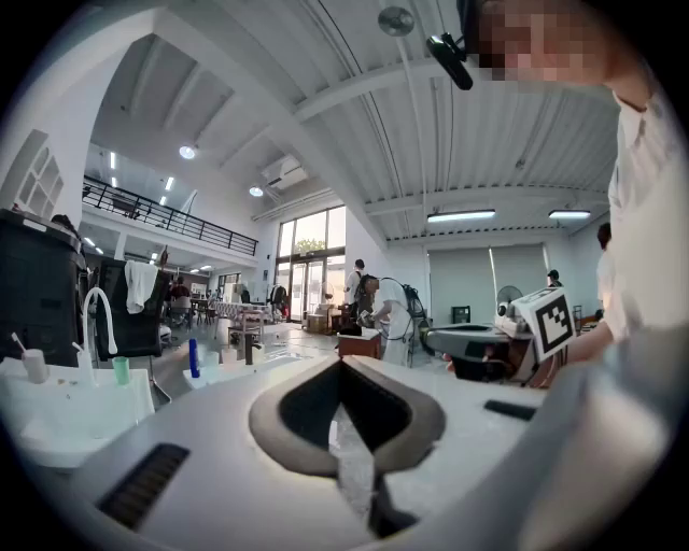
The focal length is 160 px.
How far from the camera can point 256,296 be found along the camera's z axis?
631.0cm

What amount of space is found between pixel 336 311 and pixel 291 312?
7.166ft

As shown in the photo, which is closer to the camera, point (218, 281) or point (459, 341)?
point (459, 341)

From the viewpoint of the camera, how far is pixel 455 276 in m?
3.816

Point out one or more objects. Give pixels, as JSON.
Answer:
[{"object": "green cup", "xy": [121, 369]}]

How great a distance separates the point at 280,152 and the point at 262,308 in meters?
5.241

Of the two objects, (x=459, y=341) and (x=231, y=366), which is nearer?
(x=459, y=341)

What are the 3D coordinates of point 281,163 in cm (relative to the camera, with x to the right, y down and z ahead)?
(-196.6, -365.4, 446.0)

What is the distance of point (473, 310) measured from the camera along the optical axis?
11.453 feet

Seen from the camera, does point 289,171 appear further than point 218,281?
No

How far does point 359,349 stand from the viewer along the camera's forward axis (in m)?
1.779

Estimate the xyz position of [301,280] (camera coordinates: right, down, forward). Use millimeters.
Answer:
(-1501, 169, 5924)

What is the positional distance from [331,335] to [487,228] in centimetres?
501.5

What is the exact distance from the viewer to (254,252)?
22.110 feet

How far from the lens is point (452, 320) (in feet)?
11.335

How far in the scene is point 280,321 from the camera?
5.530 metres

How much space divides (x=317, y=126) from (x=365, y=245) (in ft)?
12.047

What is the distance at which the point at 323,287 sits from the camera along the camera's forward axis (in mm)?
5484
